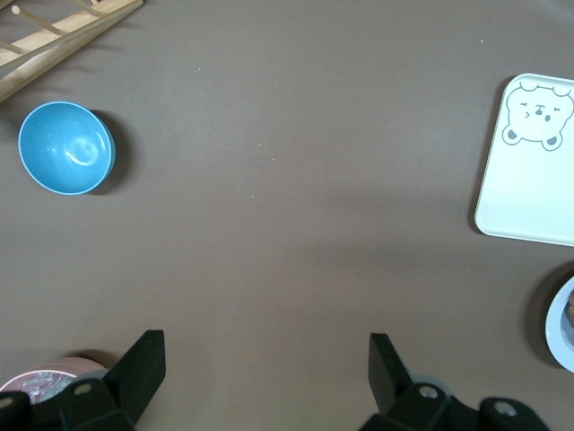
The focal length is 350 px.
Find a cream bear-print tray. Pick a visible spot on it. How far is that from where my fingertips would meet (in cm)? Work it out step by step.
Where the fingertips would meet: pixel (268, 351), depth: about 16.4 cm
Cream bear-print tray: pixel (526, 192), depth: about 59.3 cm
Ahead = object depth - fingertip depth = 59.3 - 16.4 = 42.9 cm
Right of the fingertips: about 41.8 cm
Down from the fingertips: about -10.8 cm
Total distance = sqrt(ahead^2 + right^2 + down^2) = sqrt(42.9^2 + 41.8^2 + (-10.8)^2) = 60.9 cm
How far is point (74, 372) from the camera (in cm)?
54.2
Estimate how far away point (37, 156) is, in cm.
52.0
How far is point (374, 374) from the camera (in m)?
0.14
